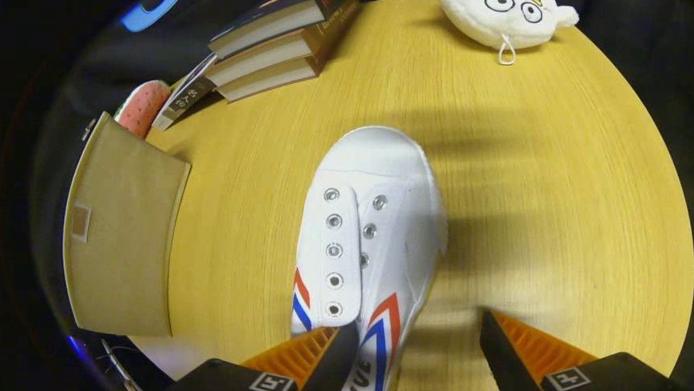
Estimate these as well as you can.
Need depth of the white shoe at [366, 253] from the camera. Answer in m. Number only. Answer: 0.136
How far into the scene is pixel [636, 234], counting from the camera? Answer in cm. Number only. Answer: 10.3
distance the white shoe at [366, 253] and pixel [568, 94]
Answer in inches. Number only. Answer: 9.7
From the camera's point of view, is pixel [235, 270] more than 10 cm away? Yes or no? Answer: Yes
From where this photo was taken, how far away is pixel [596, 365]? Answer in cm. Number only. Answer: 3.9
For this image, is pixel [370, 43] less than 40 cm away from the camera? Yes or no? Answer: Yes
